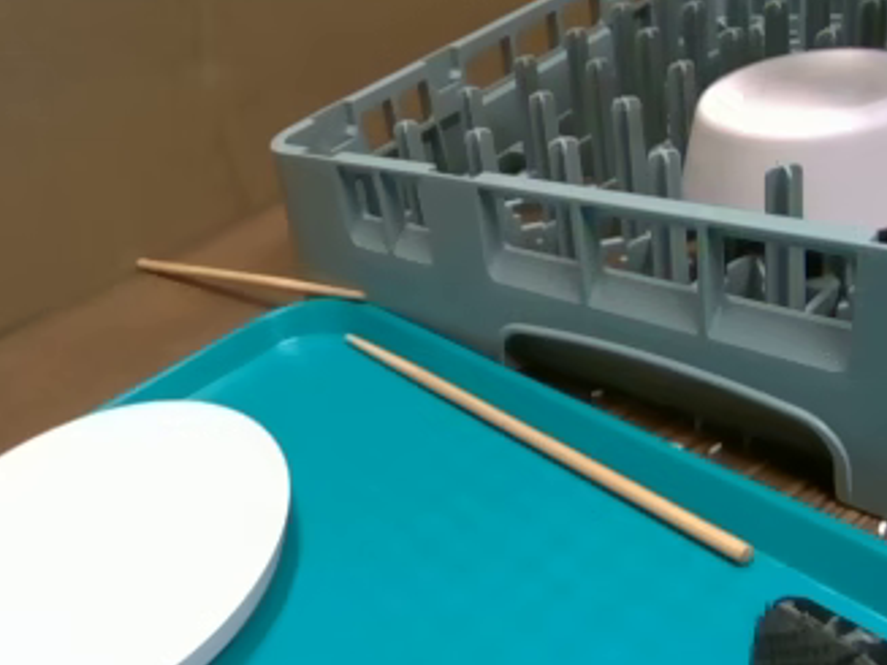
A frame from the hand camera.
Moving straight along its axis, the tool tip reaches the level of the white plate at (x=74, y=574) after 21.2 centimetres.
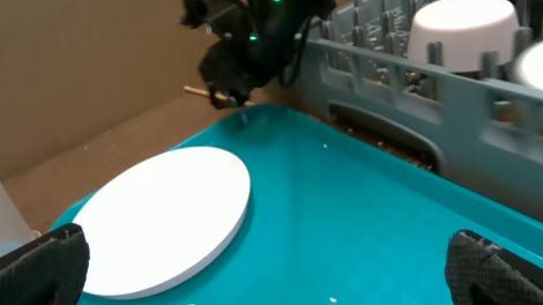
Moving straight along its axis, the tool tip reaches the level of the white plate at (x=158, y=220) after 21.1 centimetres.
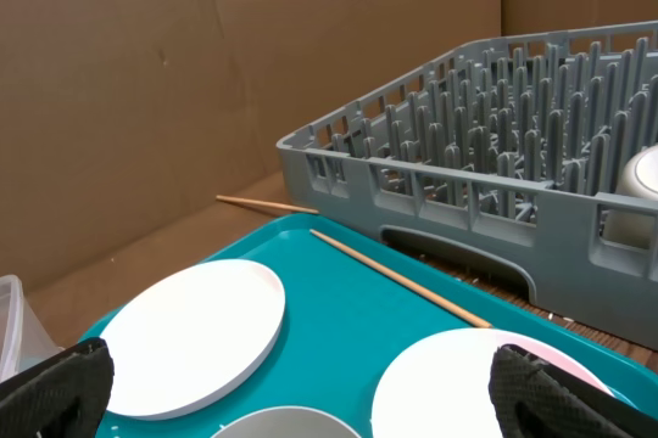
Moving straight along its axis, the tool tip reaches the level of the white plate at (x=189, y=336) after 21.2 centimetres.
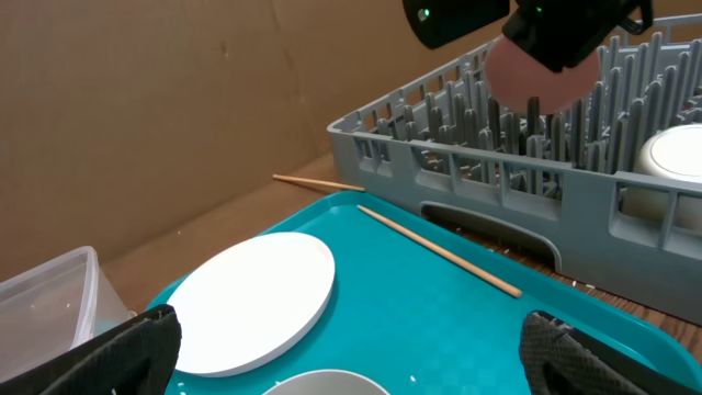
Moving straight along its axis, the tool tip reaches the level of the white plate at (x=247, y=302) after 21.2 centimetres.
